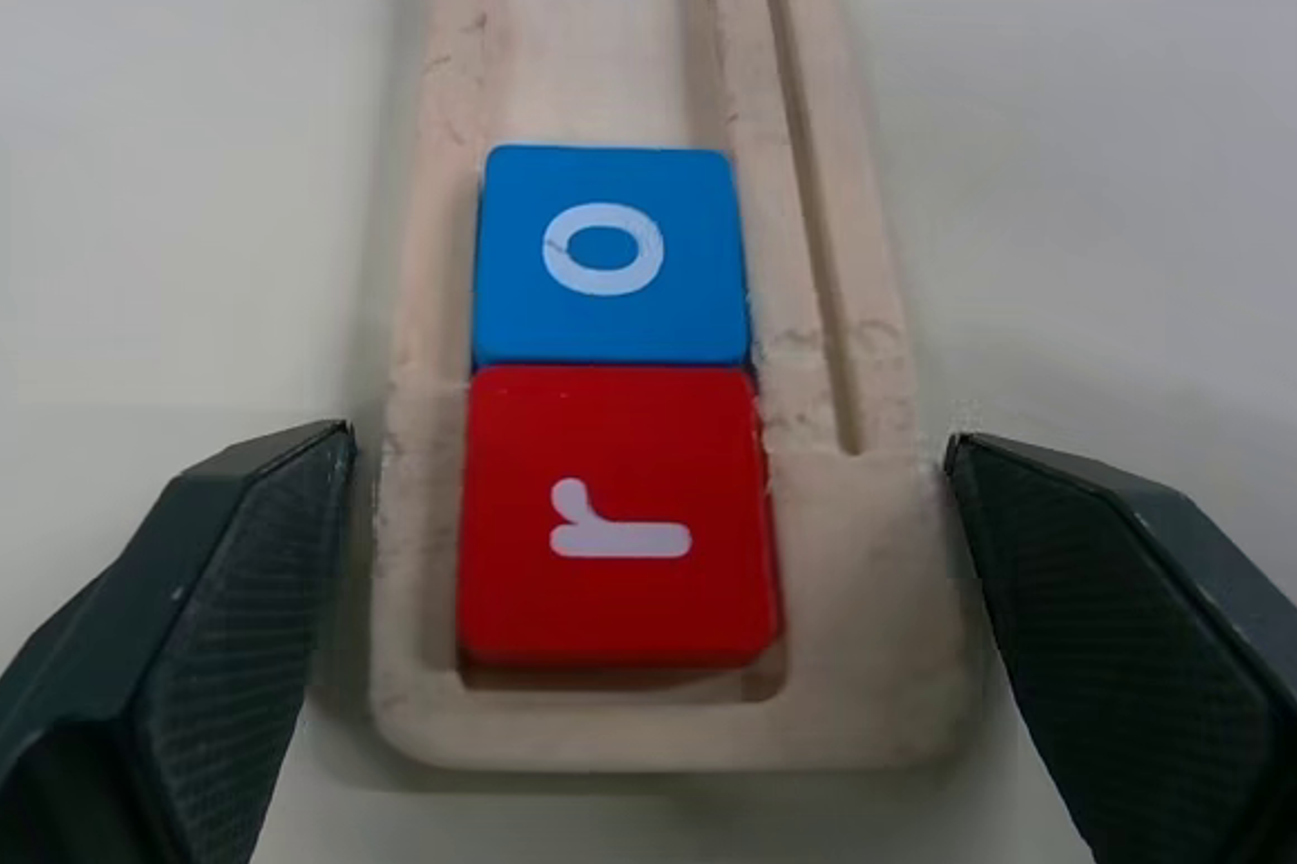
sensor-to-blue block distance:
103 millimetres
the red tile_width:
31 millimetres
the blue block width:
31 millimetres
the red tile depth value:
86 millimetres
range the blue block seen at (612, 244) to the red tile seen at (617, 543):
36 millimetres
